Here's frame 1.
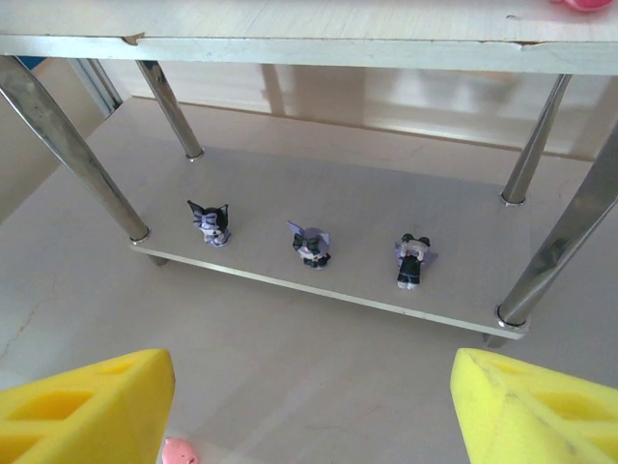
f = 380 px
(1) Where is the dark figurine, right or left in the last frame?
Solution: left
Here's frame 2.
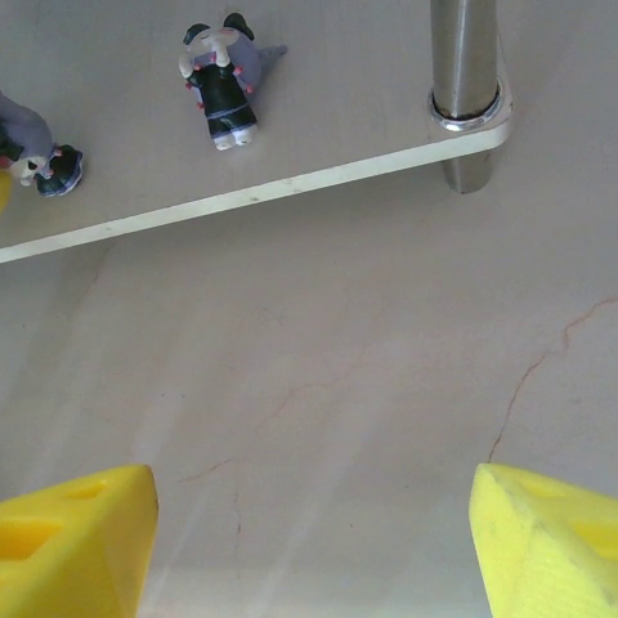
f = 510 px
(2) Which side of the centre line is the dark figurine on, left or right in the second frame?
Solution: left
